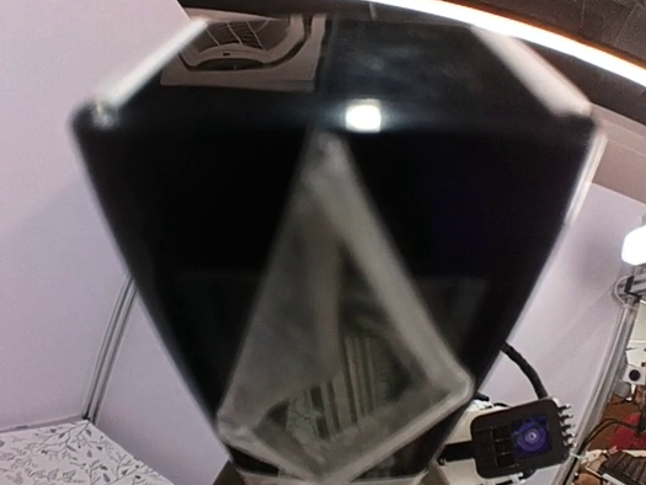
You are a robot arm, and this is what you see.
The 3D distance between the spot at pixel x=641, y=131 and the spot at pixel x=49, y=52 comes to 291.7 cm.
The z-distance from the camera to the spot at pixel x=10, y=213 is 56.0 cm.
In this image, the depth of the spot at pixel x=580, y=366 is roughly 70.1 cm.
